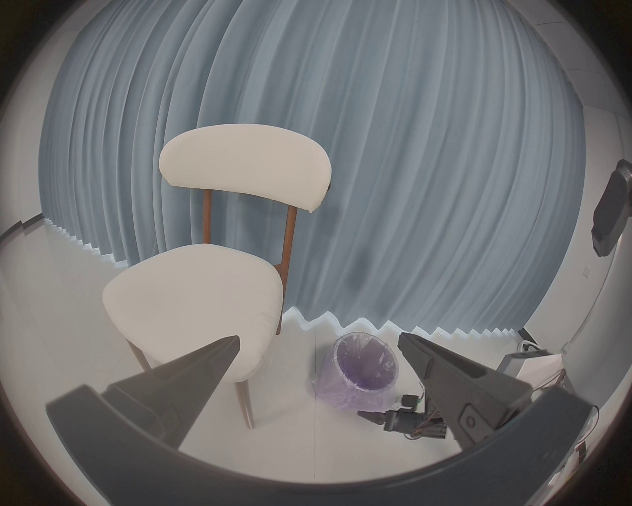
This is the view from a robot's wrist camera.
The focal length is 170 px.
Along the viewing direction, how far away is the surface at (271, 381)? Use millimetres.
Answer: The depth is 553 millimetres.
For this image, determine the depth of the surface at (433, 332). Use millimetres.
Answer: 955 millimetres, roughly.
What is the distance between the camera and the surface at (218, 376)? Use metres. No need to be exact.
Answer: Maybe 0.07 metres.
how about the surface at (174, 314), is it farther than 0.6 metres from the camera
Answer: no
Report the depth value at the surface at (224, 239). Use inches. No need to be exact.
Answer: I'd estimate 27 inches.
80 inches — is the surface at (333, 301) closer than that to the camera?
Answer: yes
